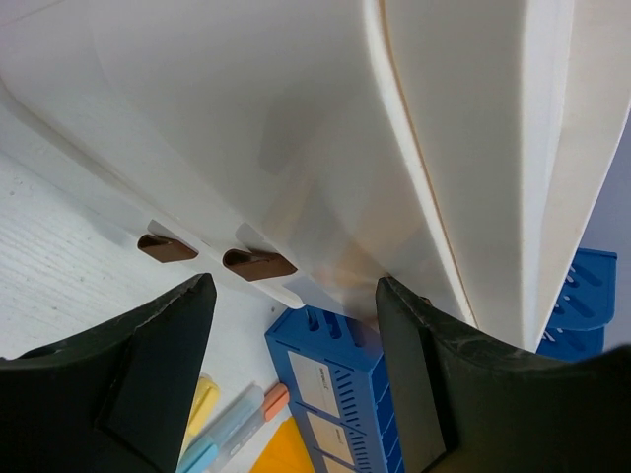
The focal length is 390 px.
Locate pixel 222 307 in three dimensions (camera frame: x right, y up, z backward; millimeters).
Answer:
(-81, -64, -363)

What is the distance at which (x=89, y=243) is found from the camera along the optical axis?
0.831ft

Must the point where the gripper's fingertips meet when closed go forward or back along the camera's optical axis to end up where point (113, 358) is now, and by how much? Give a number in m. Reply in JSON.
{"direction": "back", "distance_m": 0.073}

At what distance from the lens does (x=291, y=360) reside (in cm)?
41.7

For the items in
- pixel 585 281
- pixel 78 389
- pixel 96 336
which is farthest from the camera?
pixel 585 281

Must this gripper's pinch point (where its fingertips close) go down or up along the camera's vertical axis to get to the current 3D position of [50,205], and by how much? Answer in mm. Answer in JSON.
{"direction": "up", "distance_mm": 38}

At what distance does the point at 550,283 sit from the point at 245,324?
27.0 cm

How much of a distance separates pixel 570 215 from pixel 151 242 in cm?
28.1

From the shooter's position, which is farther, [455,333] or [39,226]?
[39,226]

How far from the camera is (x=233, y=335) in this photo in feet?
1.249

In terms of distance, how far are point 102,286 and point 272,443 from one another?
1.019 ft

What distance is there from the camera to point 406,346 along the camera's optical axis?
10.5cm

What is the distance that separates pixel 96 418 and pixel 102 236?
217 mm

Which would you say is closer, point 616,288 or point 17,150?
point 17,150

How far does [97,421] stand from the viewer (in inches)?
2.79

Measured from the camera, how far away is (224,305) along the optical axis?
1.199ft

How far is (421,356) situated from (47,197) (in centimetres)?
23.5

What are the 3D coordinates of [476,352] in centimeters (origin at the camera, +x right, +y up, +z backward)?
(3.3, -2.2, -7.5)

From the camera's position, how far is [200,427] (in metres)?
0.339

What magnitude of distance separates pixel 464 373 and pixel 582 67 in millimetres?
264

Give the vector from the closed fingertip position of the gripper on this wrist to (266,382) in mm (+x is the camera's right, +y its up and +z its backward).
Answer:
(-42, -145, -288)

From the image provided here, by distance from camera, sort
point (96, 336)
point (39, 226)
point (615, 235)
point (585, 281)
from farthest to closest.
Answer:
point (615, 235) → point (585, 281) → point (39, 226) → point (96, 336)

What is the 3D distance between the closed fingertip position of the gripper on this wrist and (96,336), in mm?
76

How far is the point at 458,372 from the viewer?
0.222 ft

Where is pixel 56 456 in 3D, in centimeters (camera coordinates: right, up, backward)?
(-4.3, -3.7, -6.5)

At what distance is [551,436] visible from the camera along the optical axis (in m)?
0.047
